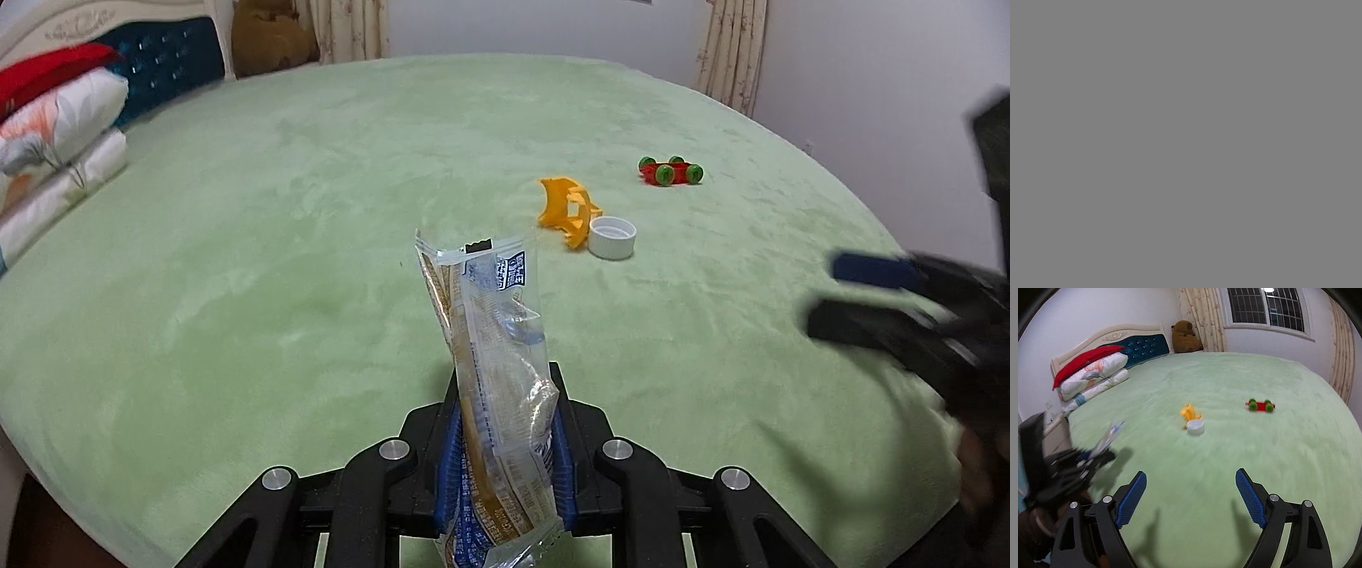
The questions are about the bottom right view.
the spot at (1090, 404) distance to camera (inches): 26
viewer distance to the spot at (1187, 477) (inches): 7
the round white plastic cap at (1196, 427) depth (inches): 9
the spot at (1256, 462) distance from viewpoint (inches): 7
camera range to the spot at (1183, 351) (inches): 76
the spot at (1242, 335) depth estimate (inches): 62
